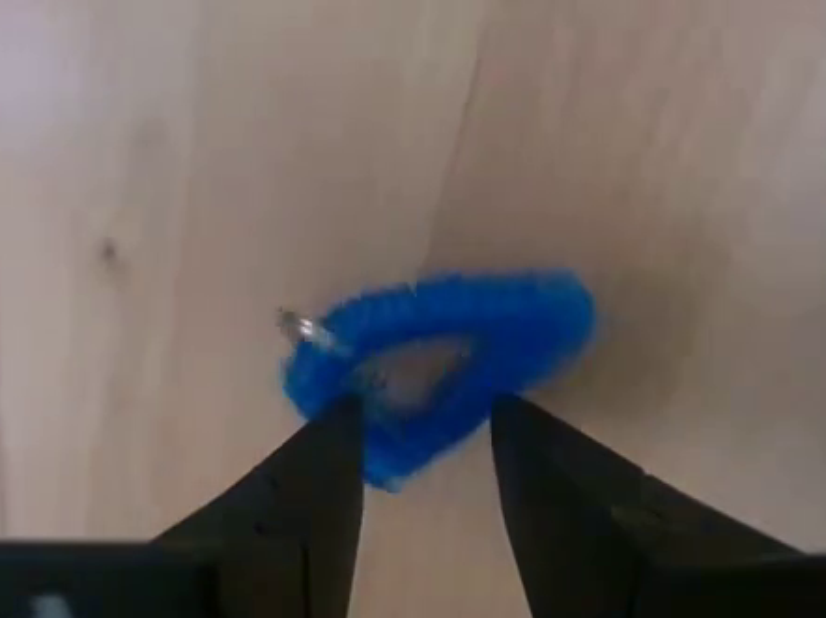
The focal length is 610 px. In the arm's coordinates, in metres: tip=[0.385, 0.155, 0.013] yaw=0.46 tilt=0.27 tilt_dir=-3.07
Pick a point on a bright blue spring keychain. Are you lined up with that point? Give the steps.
Bright blue spring keychain: at (514, 318)
Going straight down, the gripper lands at: (436, 423)
Error right in the image ≈ 0.013 m
Error up in the image ≈ 0.022 m
Image right, in the arm's axes = (cos(yaw), sin(yaw)) = (cos(0.46), sin(0.46)) = (0.896, 0.444)
Image up, in the arm's axes = (-sin(yaw), cos(yaw)) = (-0.444, 0.896)
Move = error right × image right + error up × image up = 0.013 × (0.896, 0.444) + 0.022 × (-0.444, 0.896) = (0.002, 0.025) m
New position = tip + move = (0.385, 0.155) + (0.002, 0.025) = (0.387, 0.180) m
Length of the move = √(0.002² + 0.025²) = 0.025 m
Lined up (within 0.02 m)? 0.025 ≥ 0.02, so no
